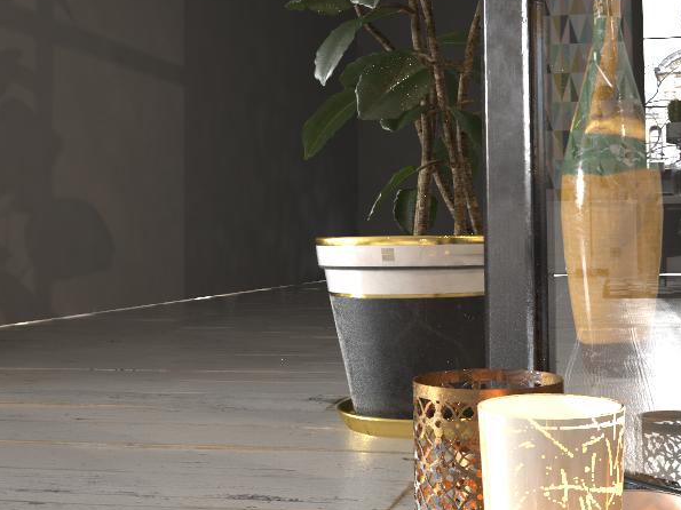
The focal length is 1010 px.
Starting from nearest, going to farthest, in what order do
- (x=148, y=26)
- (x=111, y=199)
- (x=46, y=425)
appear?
1. (x=46, y=425)
2. (x=111, y=199)
3. (x=148, y=26)

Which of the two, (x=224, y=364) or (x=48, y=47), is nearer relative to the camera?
(x=224, y=364)

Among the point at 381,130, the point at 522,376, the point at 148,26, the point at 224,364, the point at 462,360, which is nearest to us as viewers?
the point at 522,376

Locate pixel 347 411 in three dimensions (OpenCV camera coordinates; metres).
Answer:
(0.01, 0.25, 1.63)

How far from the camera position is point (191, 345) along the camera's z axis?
292 centimetres

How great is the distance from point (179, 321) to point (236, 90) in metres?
2.34

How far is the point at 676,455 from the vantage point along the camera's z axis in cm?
85

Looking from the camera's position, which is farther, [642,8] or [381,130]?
[381,130]

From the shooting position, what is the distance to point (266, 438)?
5.00 feet

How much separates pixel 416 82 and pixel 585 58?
0.57 meters

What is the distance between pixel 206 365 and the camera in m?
2.44

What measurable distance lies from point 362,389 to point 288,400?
0.35 meters

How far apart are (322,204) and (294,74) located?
1.03m

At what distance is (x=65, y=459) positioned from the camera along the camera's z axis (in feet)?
4.74

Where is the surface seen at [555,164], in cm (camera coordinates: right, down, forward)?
(21, -9, 98)

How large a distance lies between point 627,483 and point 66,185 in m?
3.57

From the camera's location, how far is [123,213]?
4.60m

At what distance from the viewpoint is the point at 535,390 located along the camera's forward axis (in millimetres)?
689

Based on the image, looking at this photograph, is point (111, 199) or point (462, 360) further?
point (111, 199)

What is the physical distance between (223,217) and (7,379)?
341cm

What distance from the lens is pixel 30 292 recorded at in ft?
12.9

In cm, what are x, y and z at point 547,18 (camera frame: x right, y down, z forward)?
(21, -23, 98)

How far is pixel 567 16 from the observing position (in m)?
0.96
